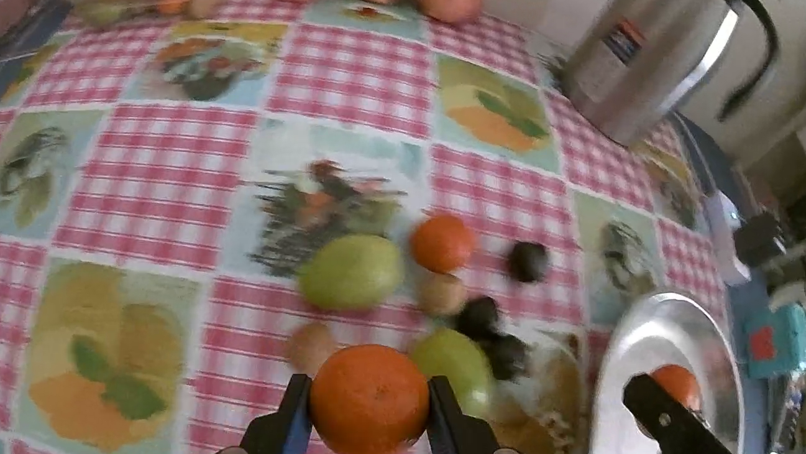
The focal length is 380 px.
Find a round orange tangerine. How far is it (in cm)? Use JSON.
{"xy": [369, 401], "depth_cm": 9.6}
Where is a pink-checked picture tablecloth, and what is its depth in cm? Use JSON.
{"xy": [171, 170], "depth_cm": 21.9}
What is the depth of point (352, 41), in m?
0.285
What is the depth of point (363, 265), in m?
0.186
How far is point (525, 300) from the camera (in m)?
0.235
